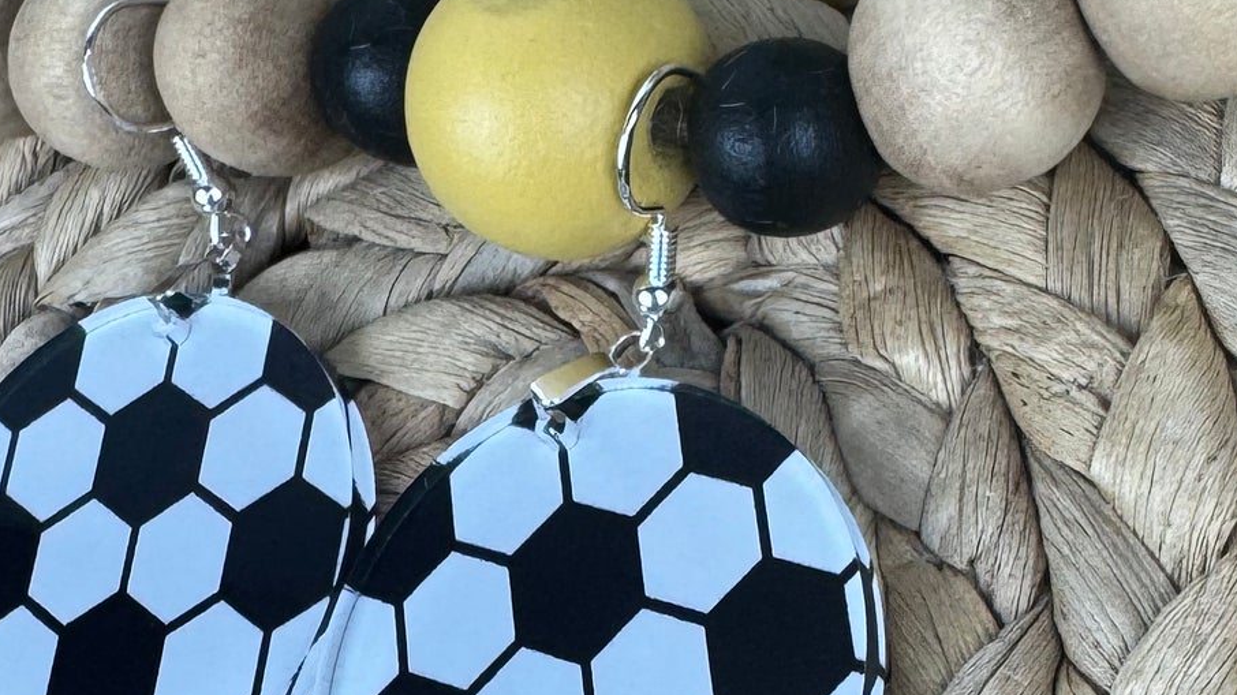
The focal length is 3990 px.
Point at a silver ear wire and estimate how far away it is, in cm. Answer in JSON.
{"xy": [660, 231], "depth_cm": 27.3}
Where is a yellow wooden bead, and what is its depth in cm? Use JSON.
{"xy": [546, 96], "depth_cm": 26.3}
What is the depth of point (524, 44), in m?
0.263
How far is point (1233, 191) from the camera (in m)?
0.262
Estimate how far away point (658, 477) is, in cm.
26.7
